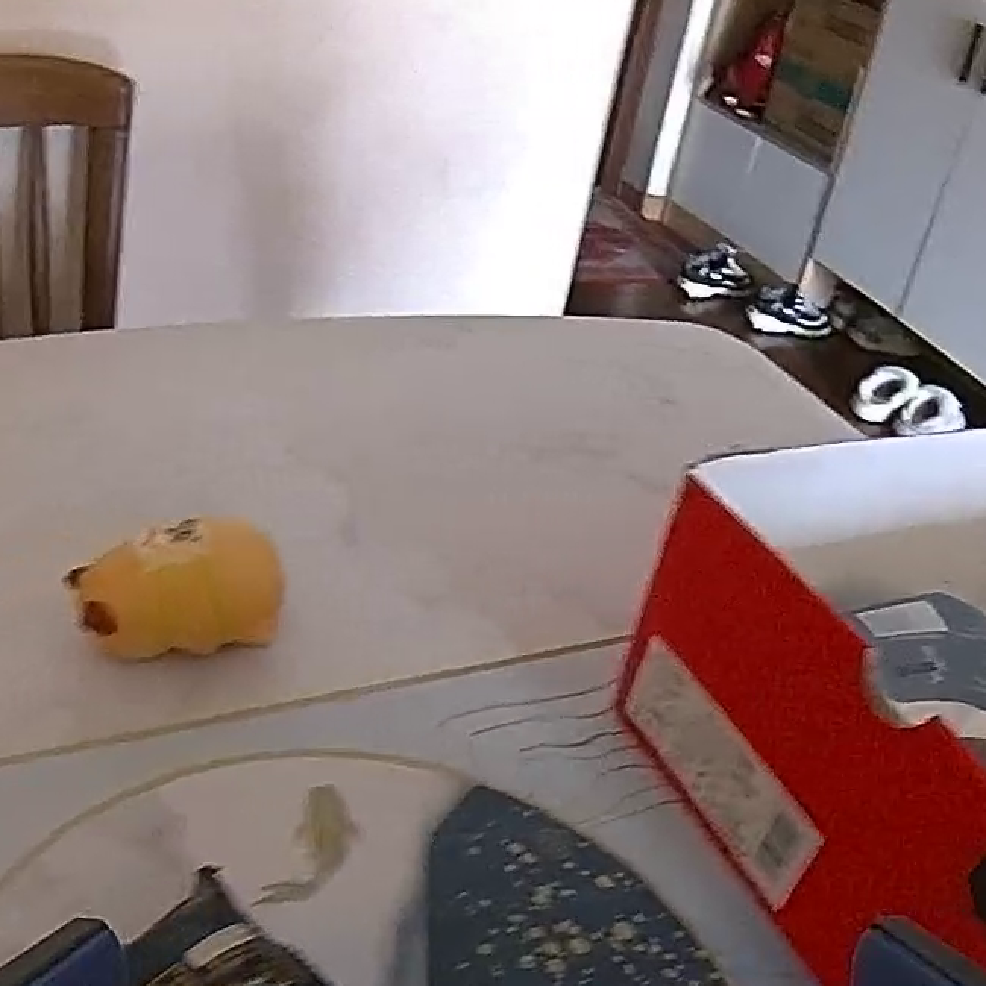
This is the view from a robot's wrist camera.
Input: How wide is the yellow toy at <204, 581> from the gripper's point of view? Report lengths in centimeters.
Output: 4.5 centimeters
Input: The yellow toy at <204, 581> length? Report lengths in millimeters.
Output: 72 millimeters
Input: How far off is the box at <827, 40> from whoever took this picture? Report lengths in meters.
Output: 2.363 meters
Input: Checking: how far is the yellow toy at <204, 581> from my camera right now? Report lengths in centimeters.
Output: 38.2 centimeters
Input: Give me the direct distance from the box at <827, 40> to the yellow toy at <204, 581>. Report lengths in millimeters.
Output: 2617 millimeters
